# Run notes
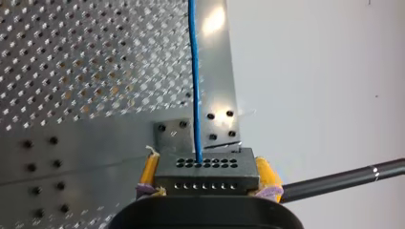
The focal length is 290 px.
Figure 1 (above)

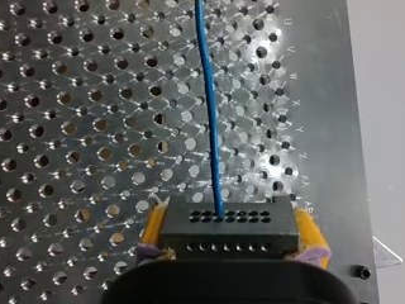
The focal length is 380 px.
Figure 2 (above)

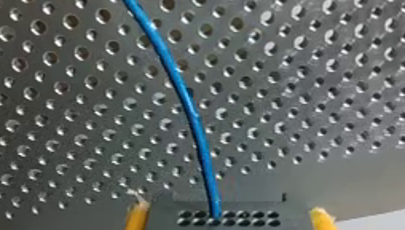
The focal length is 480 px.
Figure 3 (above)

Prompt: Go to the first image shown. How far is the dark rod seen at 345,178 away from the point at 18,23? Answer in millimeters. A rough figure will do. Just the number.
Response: 548

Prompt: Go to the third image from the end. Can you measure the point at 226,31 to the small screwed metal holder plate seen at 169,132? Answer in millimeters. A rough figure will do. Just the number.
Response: 169

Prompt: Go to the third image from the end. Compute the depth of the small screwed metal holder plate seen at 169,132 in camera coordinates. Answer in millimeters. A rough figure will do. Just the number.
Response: 403

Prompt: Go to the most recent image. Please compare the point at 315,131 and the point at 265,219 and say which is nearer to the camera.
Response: point at 265,219

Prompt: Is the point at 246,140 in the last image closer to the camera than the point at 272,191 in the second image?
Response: No

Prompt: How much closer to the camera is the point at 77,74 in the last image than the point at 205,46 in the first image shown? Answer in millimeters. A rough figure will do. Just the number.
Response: 97

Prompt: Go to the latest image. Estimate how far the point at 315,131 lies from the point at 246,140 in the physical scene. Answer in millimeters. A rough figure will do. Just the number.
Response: 50

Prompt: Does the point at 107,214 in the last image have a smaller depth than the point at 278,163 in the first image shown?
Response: Yes

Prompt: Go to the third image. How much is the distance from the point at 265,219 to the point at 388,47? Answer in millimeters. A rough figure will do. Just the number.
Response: 242

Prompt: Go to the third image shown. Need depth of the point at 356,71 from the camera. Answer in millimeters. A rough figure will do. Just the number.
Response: 326

